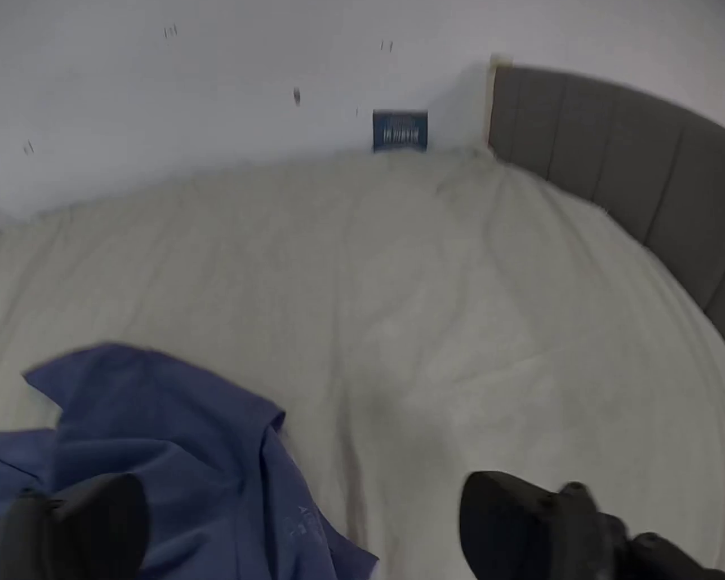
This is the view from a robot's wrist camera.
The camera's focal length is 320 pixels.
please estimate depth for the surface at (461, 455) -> approximately 21.3 cm
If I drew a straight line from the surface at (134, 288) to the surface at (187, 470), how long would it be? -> approximately 29.0 cm
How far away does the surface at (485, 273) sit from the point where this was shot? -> approximately 38.1 cm
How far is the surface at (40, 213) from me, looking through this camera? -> approximately 69.5 cm
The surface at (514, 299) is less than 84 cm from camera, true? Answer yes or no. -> yes
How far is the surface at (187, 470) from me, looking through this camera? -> approximately 16.3 cm
